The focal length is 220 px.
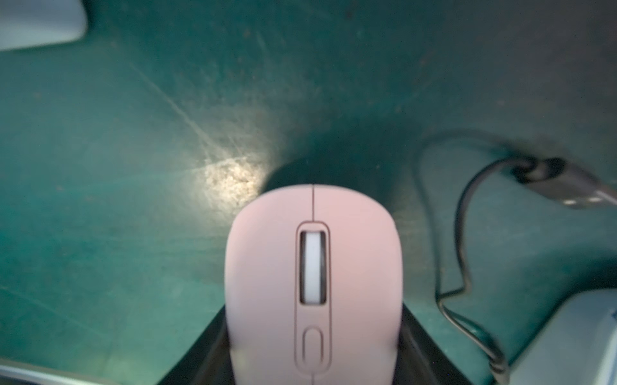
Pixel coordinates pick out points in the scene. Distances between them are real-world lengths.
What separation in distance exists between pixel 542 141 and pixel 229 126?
113 mm

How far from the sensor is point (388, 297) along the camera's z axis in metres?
0.067

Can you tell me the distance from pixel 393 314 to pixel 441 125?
62 millimetres

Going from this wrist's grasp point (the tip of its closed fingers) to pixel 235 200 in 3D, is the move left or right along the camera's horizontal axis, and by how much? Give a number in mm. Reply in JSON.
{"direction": "left", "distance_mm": 31}

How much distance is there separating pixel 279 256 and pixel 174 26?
0.077 meters

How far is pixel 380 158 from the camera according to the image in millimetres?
82

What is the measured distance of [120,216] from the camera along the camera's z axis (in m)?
0.095

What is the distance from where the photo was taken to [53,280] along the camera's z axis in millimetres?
110

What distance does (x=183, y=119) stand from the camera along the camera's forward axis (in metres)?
0.080

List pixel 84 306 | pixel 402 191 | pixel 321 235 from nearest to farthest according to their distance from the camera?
pixel 321 235 < pixel 402 191 < pixel 84 306

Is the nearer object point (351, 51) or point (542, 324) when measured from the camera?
point (351, 51)

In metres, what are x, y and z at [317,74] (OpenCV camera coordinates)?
(0.003, -0.034, 0.073)

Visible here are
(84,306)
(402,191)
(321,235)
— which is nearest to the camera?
(321,235)

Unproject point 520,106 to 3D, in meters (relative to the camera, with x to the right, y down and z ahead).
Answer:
(0.073, -0.024, 0.074)

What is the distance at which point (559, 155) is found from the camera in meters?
0.079

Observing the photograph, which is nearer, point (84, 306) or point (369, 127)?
point (369, 127)

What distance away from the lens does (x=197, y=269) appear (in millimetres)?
103

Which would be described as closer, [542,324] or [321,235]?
[321,235]

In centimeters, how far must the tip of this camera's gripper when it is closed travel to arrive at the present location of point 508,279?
9.1

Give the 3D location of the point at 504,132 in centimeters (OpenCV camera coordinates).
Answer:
(7.0, -1.7, 7.7)

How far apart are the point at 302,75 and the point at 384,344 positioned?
8.4 centimetres

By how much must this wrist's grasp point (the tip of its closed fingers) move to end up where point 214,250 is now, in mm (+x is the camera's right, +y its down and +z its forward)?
(-43, -22, 4)

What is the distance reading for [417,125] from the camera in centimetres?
7.8

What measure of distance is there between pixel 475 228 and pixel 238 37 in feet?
0.371

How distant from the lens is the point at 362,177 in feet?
0.277

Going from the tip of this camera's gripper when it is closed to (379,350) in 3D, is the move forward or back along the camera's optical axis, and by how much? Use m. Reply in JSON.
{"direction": "back", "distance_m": 0.030}

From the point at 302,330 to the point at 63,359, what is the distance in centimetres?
17.0
